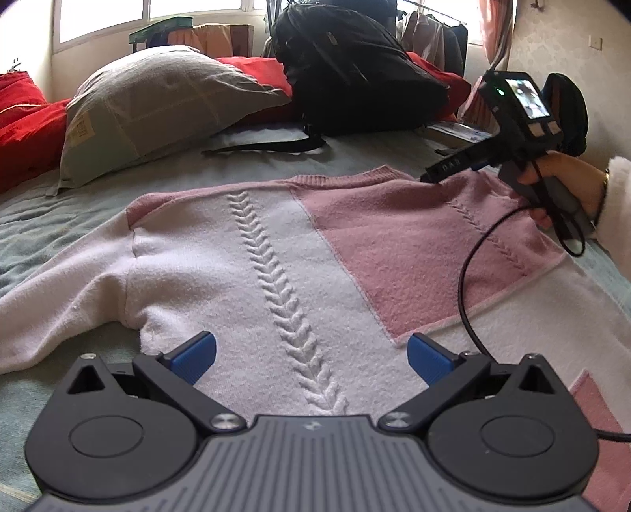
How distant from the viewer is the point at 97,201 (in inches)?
12.54

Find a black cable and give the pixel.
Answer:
(461,289)

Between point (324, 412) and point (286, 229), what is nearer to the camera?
point (324, 412)

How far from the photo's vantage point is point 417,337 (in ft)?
0.423

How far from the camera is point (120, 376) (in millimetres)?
78

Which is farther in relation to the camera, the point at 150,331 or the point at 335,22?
the point at 335,22

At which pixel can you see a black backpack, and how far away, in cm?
(355, 71), 42.8 cm

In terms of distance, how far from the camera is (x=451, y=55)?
142.3cm

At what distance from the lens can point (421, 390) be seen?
0.145 m

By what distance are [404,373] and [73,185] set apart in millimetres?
529

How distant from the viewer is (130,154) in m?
0.392

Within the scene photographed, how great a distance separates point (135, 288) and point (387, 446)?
7.25 inches

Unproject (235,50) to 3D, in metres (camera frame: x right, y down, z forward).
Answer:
(-0.449, -1.243, 1.324)

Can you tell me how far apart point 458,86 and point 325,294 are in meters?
0.942

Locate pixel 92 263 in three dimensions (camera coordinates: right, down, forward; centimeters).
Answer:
(-18.4, -0.1, 19.5)

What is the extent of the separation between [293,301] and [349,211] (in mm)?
124

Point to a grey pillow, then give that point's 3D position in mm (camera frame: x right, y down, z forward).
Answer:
(158, 102), at (-267, -281, 400)

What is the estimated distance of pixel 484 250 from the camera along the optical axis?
250 millimetres

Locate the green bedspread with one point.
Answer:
(59,205)

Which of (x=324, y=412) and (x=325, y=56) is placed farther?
(x=325, y=56)

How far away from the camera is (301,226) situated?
255 millimetres
